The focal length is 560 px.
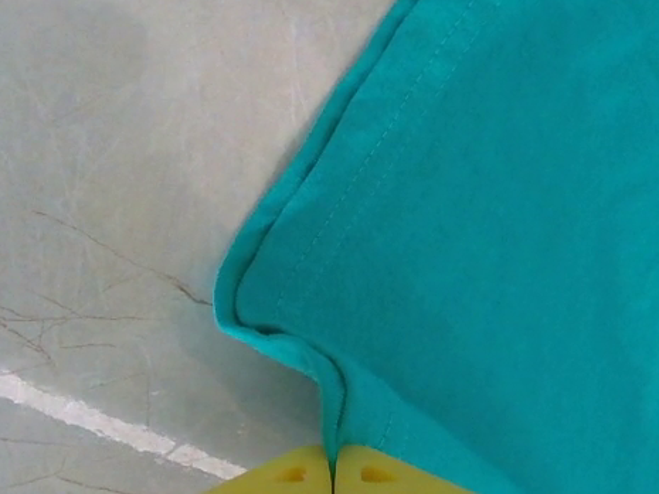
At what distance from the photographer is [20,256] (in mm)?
110

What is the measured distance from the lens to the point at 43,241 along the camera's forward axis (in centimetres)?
11.1

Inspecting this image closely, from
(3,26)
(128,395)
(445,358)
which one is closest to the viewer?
(3,26)

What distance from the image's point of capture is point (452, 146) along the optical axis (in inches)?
5.44

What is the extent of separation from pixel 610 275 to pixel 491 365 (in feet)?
0.168

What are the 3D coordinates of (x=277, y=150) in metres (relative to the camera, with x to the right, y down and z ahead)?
(-0.012, -0.021, 0.125)

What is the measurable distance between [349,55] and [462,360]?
85 millimetres

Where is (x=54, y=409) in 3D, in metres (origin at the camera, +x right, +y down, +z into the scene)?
(-0.061, 0.036, 0.121)

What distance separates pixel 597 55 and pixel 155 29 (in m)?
0.114

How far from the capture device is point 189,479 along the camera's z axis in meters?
0.140

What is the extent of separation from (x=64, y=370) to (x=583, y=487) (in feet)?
0.579

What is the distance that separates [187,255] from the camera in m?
0.124

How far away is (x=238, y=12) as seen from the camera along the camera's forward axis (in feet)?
0.374

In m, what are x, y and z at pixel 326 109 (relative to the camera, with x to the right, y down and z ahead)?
(-0.001, -0.031, 0.127)

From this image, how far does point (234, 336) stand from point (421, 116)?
67 mm

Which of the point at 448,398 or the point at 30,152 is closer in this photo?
the point at 30,152

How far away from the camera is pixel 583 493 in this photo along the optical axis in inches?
7.68

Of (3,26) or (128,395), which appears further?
(128,395)

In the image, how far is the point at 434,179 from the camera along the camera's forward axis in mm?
138

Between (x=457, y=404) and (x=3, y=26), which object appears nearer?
(x=3, y=26)

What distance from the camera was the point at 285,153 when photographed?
0.415ft

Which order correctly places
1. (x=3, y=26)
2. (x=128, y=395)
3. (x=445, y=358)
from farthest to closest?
(x=445, y=358), (x=128, y=395), (x=3, y=26)

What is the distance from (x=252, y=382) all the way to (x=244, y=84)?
72mm
